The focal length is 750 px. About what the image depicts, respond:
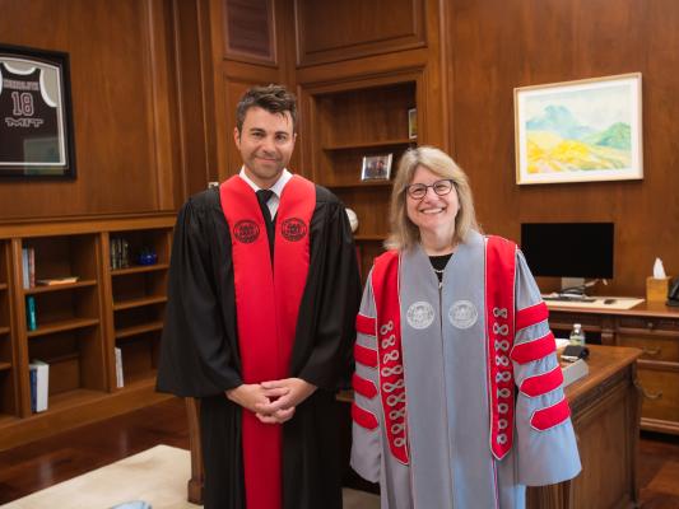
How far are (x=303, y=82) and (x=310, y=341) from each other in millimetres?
4471

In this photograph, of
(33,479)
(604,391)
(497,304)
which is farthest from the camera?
(33,479)

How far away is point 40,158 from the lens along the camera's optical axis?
5.07 metres

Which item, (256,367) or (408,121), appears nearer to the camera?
(256,367)

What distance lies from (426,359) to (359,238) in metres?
4.38

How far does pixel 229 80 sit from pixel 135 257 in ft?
5.13

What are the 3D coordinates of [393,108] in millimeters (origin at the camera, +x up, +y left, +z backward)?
(1233, -452, -6376)

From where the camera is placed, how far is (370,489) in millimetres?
3510

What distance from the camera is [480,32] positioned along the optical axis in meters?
5.50

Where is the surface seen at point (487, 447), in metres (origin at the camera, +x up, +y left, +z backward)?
(-0.53, -0.41, -2.09)

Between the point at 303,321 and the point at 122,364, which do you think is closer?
the point at 303,321

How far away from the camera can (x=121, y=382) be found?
5.45 m

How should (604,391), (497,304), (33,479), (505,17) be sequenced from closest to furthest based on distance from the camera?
(497,304), (604,391), (33,479), (505,17)

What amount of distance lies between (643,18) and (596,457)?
124 inches

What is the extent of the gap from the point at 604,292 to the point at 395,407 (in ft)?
10.9

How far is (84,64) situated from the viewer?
17.6 ft

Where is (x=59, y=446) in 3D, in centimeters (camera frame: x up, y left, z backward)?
(-119, 175, -468)

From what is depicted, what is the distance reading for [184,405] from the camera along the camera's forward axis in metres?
5.50

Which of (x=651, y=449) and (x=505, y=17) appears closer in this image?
(x=651, y=449)

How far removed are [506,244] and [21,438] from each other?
3.78 meters

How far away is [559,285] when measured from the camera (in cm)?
529

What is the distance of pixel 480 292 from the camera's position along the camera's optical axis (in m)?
2.07

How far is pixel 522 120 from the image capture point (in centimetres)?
533
